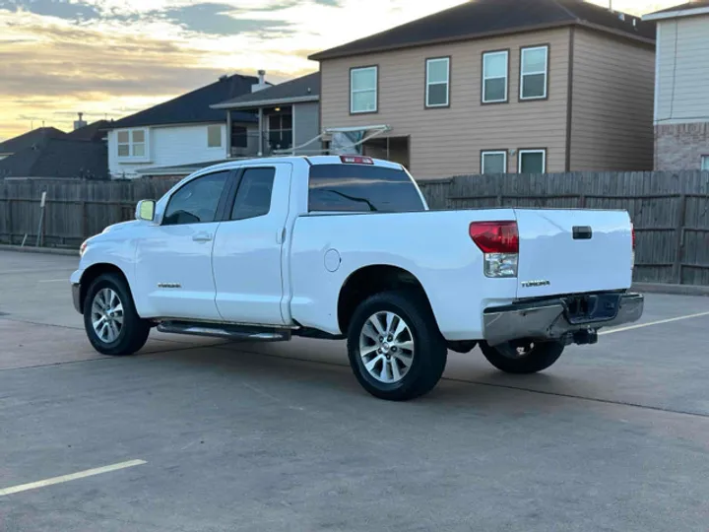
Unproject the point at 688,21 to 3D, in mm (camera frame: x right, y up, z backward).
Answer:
(8571, 6274, -22484)

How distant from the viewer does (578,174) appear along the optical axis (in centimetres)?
1864

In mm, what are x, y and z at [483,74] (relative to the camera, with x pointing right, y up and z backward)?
(3869, 5723, -26203)

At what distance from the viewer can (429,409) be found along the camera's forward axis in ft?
22.4

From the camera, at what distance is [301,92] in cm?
3703

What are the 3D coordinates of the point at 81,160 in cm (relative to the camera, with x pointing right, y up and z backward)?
(-1756, 680, -5634)

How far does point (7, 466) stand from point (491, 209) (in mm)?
3673

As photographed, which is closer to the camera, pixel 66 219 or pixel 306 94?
pixel 66 219

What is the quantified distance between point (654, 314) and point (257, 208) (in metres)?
7.47

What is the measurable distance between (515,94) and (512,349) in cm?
1876

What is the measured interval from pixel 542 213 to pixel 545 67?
19.5 metres

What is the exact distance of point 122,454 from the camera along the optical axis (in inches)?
218

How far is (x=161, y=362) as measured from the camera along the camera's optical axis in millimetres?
8875

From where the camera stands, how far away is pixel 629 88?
1069 inches

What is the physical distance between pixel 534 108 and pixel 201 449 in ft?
69.7

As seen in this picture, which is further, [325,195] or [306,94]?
[306,94]

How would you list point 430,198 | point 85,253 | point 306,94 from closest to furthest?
point 85,253 < point 430,198 < point 306,94

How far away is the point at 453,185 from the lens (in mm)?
20750

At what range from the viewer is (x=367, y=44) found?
94.9ft

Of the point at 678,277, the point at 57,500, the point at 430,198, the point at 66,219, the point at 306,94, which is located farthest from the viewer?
the point at 306,94

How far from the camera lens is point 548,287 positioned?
6.62 m

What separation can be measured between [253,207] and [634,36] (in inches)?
850
